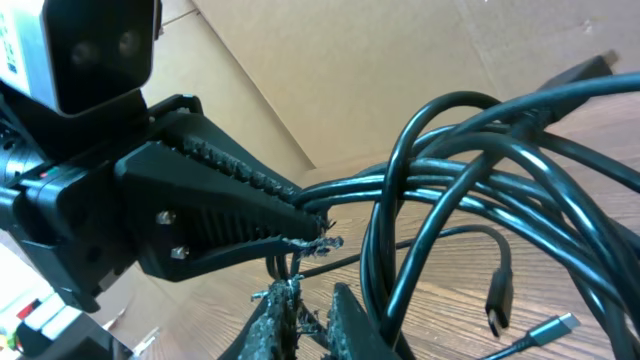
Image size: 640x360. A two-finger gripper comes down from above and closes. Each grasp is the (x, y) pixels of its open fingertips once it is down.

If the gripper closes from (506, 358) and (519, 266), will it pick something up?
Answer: Yes

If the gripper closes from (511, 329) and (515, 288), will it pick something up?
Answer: No

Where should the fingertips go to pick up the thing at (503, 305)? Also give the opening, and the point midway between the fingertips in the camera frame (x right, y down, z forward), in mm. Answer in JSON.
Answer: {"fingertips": [[473, 318], [553, 303]], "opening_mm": 52, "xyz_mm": [135, 93, 225]}

